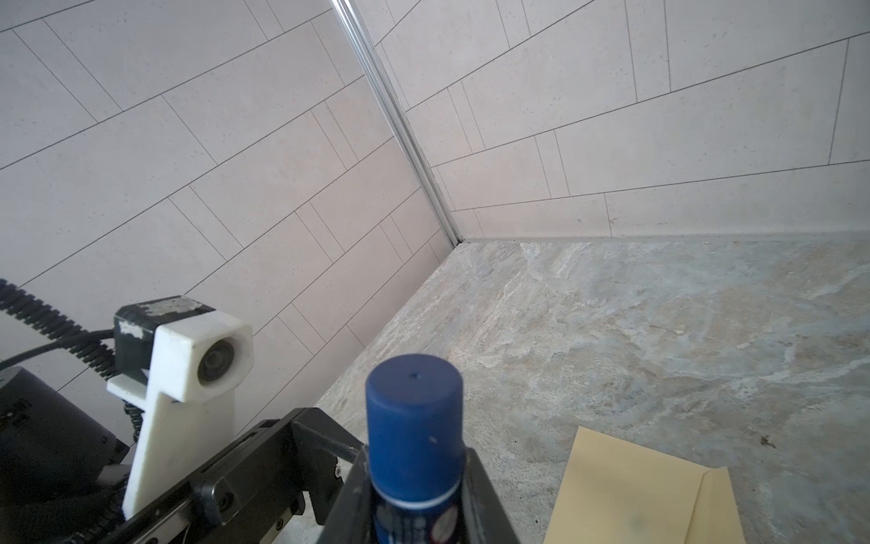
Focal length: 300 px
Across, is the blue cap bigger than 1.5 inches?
no

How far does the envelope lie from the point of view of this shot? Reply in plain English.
In this image, the depth of the envelope is roughly 11 inches.

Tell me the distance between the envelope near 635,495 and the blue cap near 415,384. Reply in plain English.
In the real scene, the envelope near 635,495 and the blue cap near 415,384 are separated by 13 inches, point to point.

